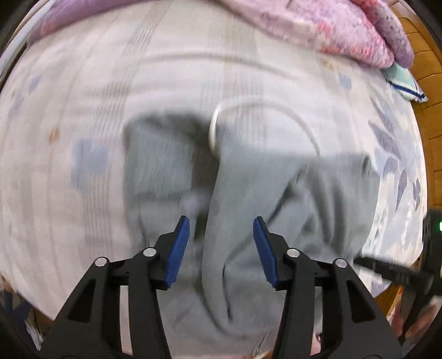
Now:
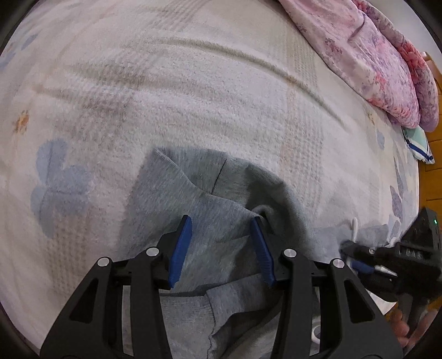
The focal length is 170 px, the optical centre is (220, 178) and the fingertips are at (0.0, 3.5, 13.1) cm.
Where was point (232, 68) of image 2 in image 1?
[181, 66]
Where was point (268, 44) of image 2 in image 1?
[208, 37]
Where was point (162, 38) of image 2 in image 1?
[134, 60]
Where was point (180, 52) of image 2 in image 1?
[146, 66]
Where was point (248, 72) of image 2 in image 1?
[192, 65]
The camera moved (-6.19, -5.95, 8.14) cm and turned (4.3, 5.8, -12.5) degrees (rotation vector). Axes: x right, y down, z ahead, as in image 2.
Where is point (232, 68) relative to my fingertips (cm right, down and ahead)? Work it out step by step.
Same point in image 1: (181, 66)
Lens distortion: too large to triangulate
Depth ≈ 16.2 cm
Right of the camera ≈ 1.3 cm
Down from the camera ≈ -12.4 cm
From the fingertips = (right, down, depth) - fingertips = (1.3, -12.4, 16.2) - (0.0, 3.5, 13.1) = (1.3, -15.9, 3.1) cm
Between the fingers? no
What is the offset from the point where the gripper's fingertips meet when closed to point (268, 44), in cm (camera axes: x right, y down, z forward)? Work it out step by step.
Same point in image 1: (208, 37)
Lens distortion: too large to triangulate
Depth ≈ 18.7 cm
Right of the camera ≈ 7.1 cm
Down from the camera ≈ -20.0 cm
From the fingertips = (right, down, depth) - fingertips = (7.1, -20.0, 18.7) - (0.0, 3.5, 13.1) = (7.1, -23.5, 5.6) cm
Between the fingers? no
